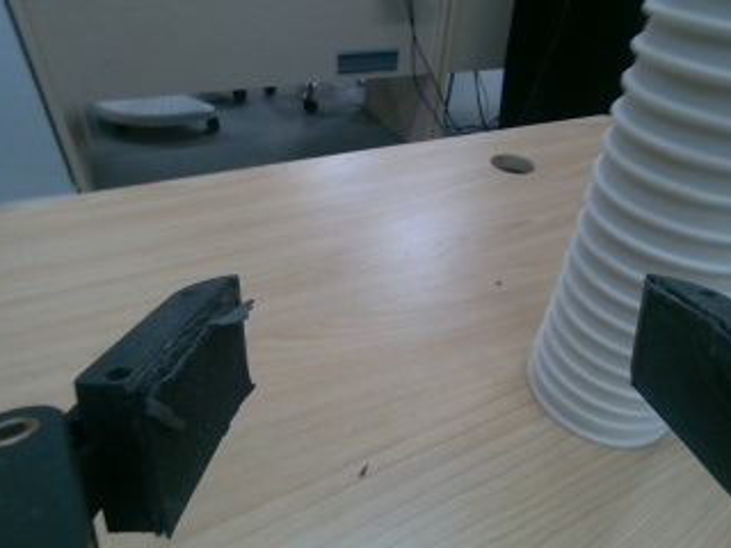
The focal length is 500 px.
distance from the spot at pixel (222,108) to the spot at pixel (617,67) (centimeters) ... 156
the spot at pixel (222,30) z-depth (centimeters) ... 136
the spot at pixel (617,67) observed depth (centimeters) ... 131
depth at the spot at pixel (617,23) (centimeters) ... 126
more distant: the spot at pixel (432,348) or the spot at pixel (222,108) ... spot at pixel (222,108)
